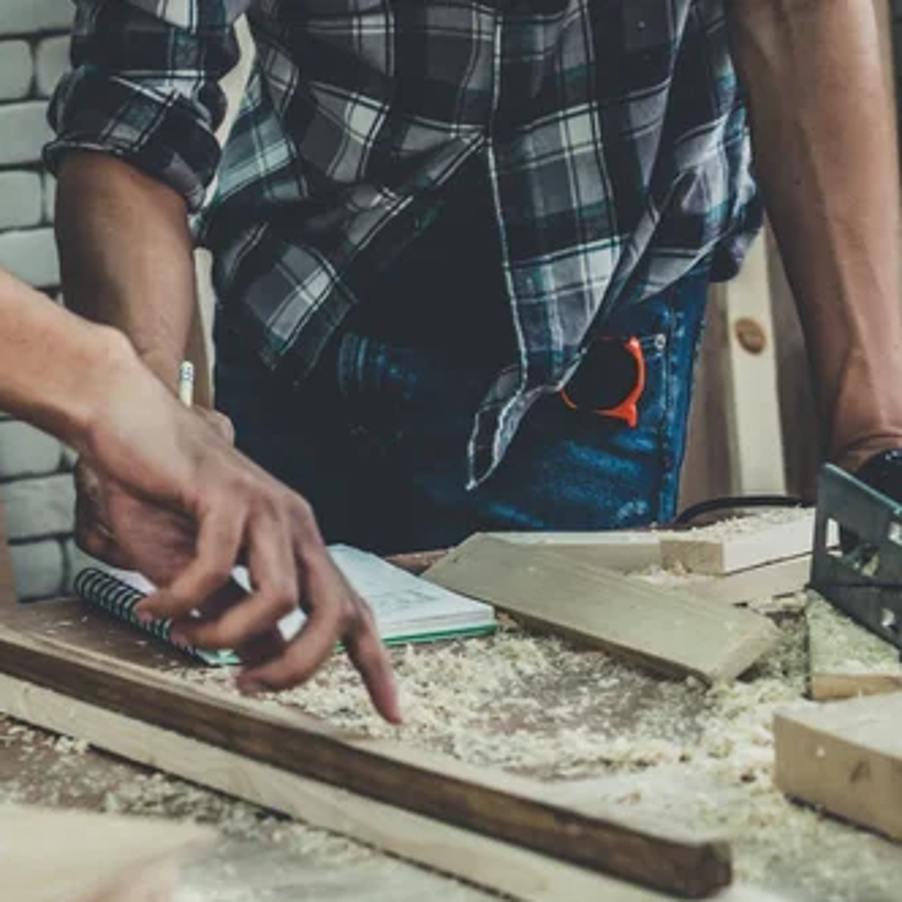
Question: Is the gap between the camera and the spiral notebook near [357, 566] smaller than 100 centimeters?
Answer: Nope.

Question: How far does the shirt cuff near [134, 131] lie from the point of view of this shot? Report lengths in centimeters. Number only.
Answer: 186.5

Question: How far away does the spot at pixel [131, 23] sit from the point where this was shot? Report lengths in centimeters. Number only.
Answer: 186.4

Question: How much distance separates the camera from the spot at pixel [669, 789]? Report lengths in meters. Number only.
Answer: 1.351

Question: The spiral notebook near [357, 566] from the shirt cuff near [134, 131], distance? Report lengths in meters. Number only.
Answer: 0.333

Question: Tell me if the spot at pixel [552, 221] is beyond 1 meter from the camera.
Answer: Yep.

